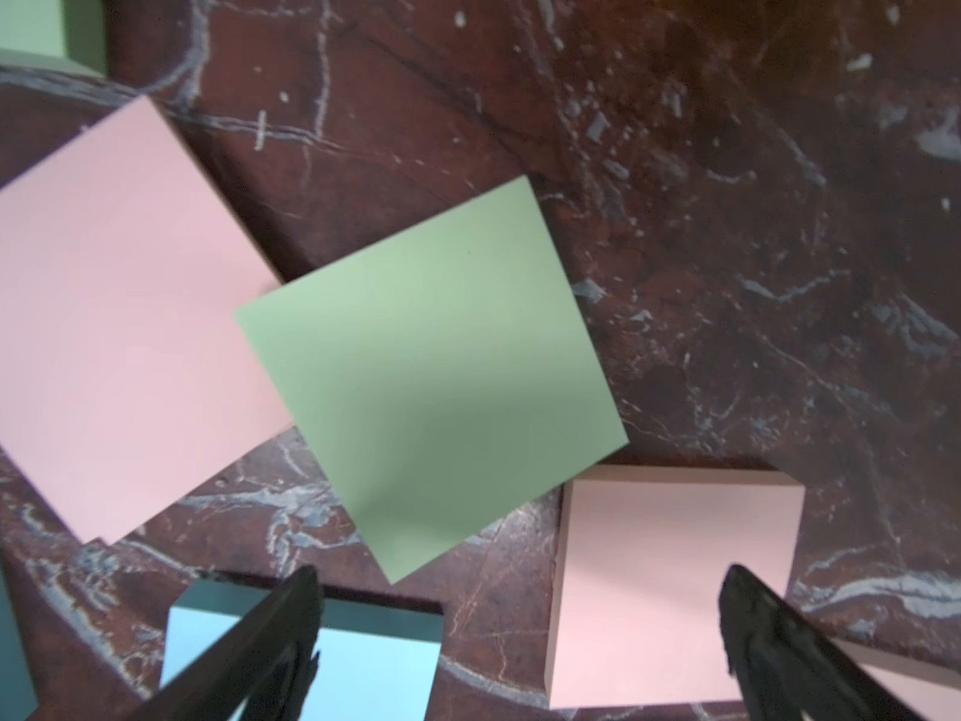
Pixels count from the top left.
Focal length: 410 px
Ignore everything else; how wide is the green sticky note located at (x=434, y=374)? Reply in plain English.
Edge to edge, the green sticky note located at (x=434, y=374) spans 7.8 centimetres.
Checking: how far is the green sticky note located at (x=434, y=374) from my camera right now? Reply in plain English.
Relative to the camera, the green sticky note located at (x=434, y=374) sits at a depth of 10.8 centimetres.
what depth is the table located at (x=827, y=250) at
Reply in plain English.
From where the picture was taken, the table located at (x=827, y=250) is about 12.9 centimetres away.
